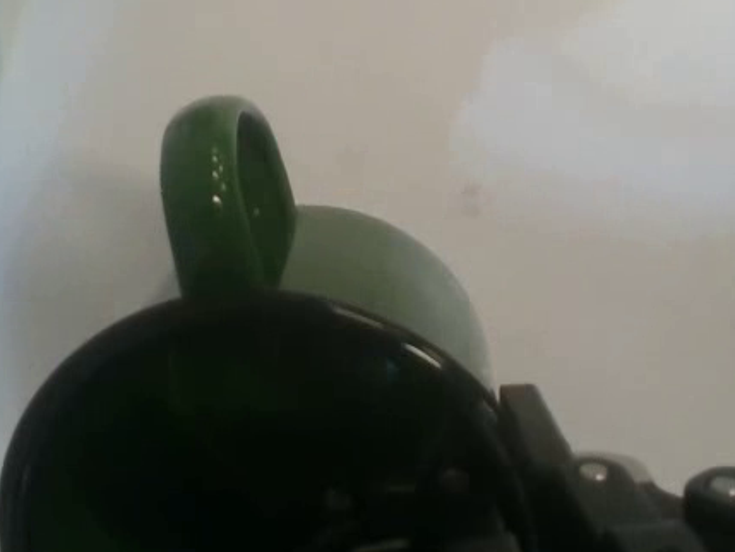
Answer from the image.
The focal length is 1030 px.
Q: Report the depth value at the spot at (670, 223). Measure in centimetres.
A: 31.3 cm
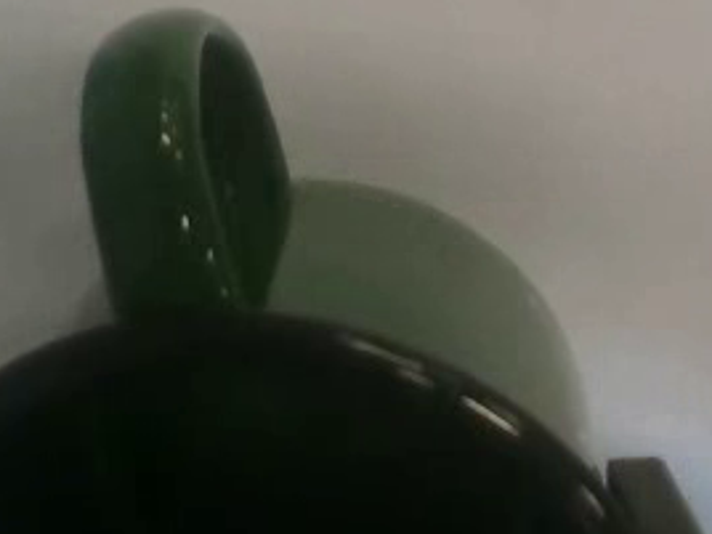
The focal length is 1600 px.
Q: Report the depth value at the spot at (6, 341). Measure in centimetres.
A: 25.7 cm
